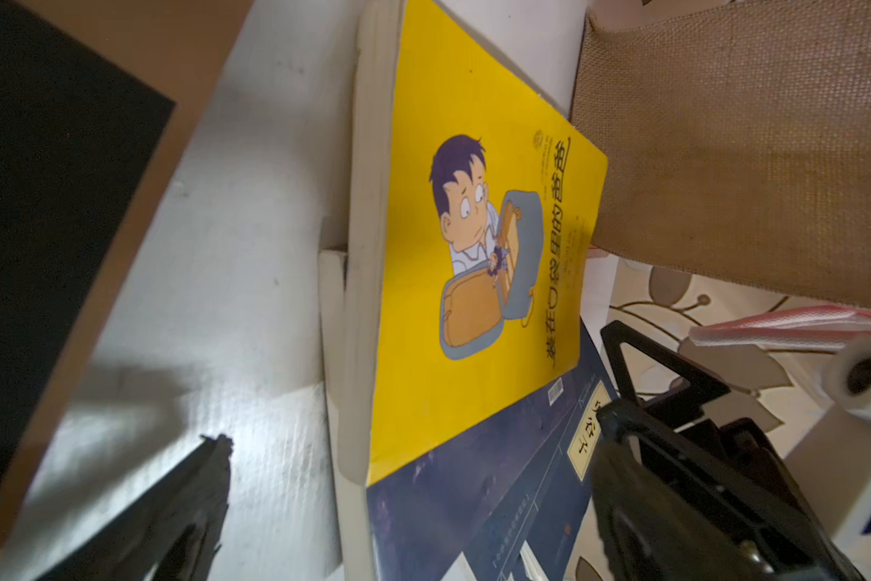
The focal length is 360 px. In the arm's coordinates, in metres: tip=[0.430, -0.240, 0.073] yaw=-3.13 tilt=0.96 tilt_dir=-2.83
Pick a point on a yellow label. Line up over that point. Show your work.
Yellow label: at (581, 450)
Where the gripper would land: (336, 415)
Offset right in the image: about 0.252 m
Offset up in the image: about -0.164 m
Image right, in the arm's axes = (cos(yaw), sin(yaw)) = (cos(-3.13), sin(-3.13)) = (-1.000, -0.012)
Image up, in the arm's axes = (-sin(yaw), cos(yaw)) = (0.012, -1.000)
Move = offset right * image right + offset up * image up = 0.252 * (-1.000, -0.012) + (-0.164) * (0.012, -1.000) = (-0.254, 0.161) m
Goal = tip + move = (0.430, -0.240) + (-0.254, 0.161) = (0.176, -0.079) m
Length of the move = sqrt((-0.254)^2 + 0.161^2) = 0.301 m
Already lined up (within 0.02 m)? 0.301 >= 0.02, so no
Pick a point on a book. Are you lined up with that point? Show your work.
Book: at (479, 178)
Where the gripper would land: (336, 415)
Offset right in the image: about 0.074 m
Offset up in the image: about 0.065 m
Image right, in the arm's axes = (cos(yaw), sin(yaw)) = (cos(-3.13), sin(-3.13)) = (-1.000, -0.012)
Image up, in the arm's axes = (-sin(yaw), cos(yaw)) = (0.012, -1.000)
Move = offset right * image right + offset up * image up = 0.074 * (-1.000, -0.012) + 0.065 * (0.012, -1.000) = (-0.073, -0.066) m
Goal = tip + move = (0.430, -0.240) + (-0.073, -0.066) = (0.357, -0.306) m
Length of the move = sqrt((-0.073)^2 + (-0.066)^2) = 0.098 m
Lined up (within 0.02 m)? 0.098 >= 0.02, so no
